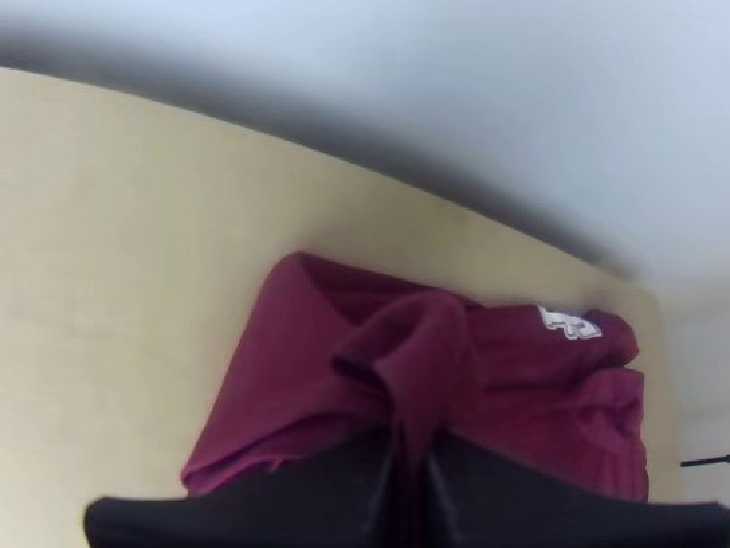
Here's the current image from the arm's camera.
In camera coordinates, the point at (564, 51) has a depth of 37.0 centimetres.
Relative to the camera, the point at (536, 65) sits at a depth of 39.3 centimetres.
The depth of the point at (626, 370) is 44.5 centimetres.
